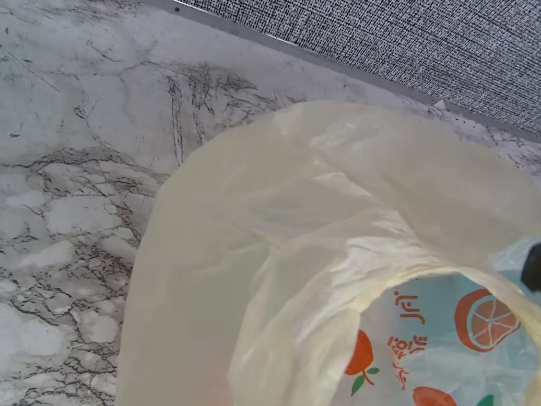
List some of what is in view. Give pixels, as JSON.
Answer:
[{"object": "plastic bag", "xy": [225, 246]}]

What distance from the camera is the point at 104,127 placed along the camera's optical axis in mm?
332

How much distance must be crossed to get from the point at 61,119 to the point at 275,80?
0.808 feet

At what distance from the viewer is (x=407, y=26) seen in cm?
50.9

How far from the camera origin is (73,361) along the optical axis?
0.257 metres

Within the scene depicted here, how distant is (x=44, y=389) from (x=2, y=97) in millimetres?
232

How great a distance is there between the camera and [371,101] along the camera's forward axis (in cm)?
51.8

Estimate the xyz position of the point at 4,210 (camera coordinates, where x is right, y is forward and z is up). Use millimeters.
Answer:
(-216, 271, -6)

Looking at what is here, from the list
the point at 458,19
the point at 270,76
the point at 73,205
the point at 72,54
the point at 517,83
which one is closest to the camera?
the point at 73,205

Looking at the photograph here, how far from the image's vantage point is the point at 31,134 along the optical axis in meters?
0.300

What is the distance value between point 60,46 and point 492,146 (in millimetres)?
638

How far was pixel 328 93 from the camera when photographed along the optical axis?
48.3 centimetres

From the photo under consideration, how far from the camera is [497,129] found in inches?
25.79

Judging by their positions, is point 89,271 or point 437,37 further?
point 437,37

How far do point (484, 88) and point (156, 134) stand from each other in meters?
0.543

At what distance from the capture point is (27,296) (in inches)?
10.16

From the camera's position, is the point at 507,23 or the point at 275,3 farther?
the point at 507,23

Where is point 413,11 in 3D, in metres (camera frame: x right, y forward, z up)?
(0.182, 0.492, 0.229)
